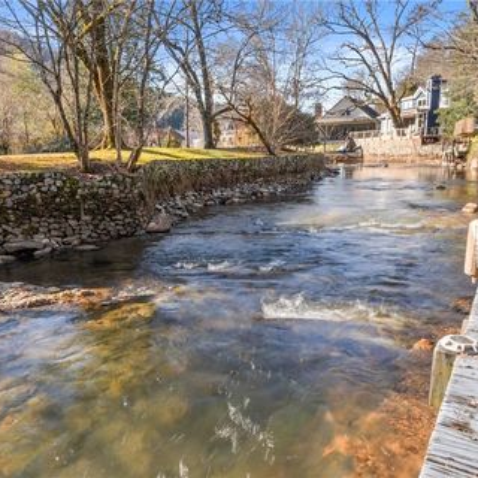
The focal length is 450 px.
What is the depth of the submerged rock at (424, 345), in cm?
462.1
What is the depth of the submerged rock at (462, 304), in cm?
576.6
